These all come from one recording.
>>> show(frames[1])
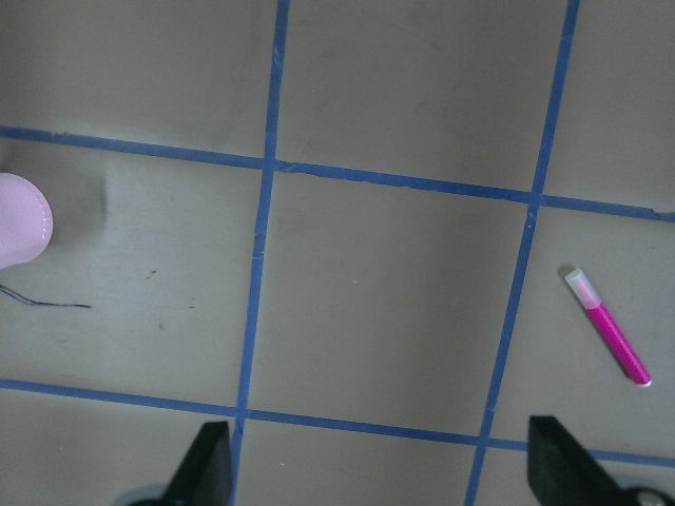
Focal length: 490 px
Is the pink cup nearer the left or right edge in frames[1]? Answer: left
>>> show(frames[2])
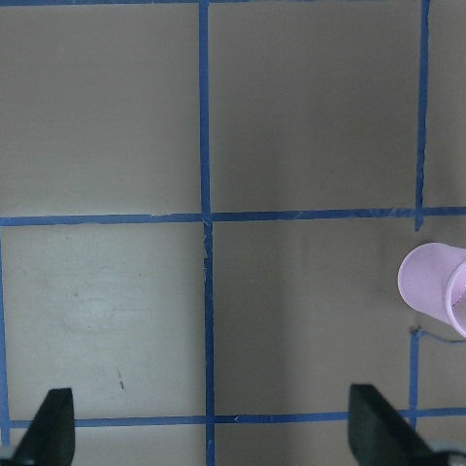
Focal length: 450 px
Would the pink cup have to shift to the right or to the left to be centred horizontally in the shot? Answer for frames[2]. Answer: left
